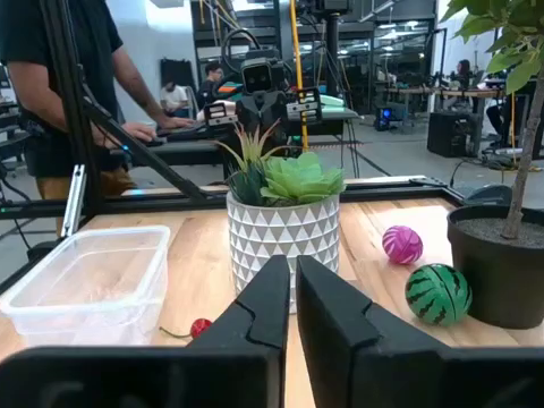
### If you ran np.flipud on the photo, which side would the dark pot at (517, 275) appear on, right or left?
right

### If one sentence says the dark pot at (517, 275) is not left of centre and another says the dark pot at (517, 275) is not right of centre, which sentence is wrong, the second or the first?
the second

